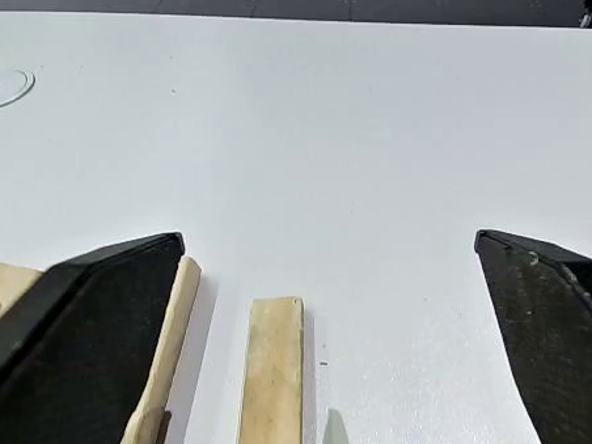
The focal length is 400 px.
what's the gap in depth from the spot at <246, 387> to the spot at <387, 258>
46 mm
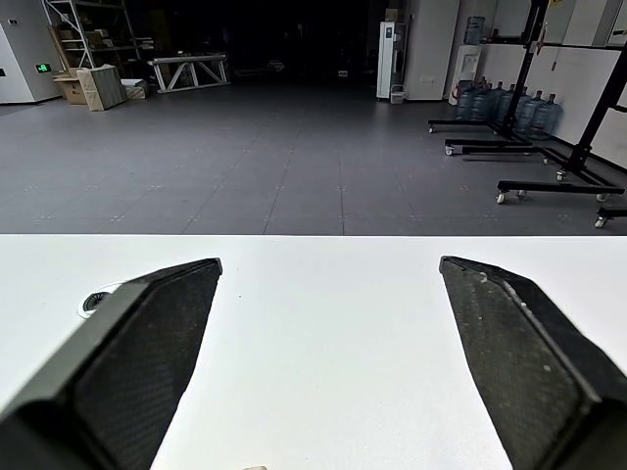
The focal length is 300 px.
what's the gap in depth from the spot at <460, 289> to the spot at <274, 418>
145 mm
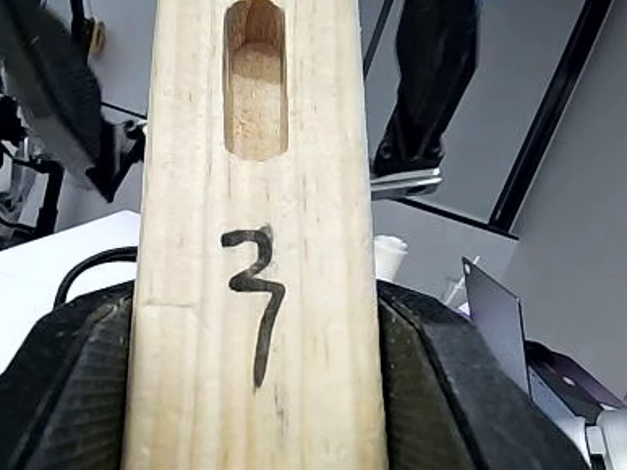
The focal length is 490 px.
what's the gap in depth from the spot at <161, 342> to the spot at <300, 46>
21 mm
